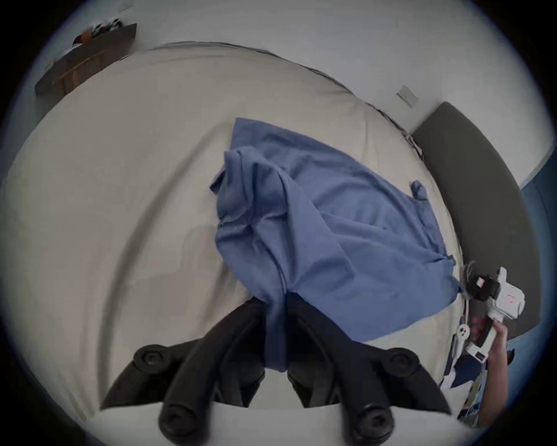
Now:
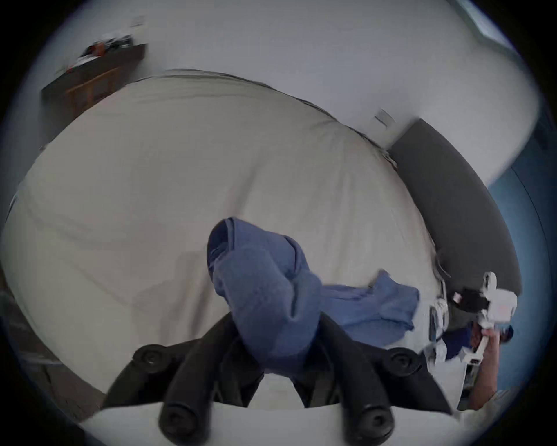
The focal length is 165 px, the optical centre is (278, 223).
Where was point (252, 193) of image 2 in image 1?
[212, 164]
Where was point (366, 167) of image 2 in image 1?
[393, 147]
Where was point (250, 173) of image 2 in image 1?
[218, 133]
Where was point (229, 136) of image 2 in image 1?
[201, 91]
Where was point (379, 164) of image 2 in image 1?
[404, 147]
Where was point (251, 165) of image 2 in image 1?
[222, 123]
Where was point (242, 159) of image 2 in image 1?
[212, 115]
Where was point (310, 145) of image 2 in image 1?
[323, 108]
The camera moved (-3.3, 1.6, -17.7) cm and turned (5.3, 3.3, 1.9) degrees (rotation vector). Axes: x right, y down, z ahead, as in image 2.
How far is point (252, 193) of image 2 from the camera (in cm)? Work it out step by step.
In image 1: (212, 164)
Lens distortion: too large to triangulate
Depth by eye ≈ 35.4 cm
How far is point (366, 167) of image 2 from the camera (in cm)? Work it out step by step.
In image 1: (393, 147)
Lens distortion: too large to triangulate
Depth by eye ≈ 74.2 cm
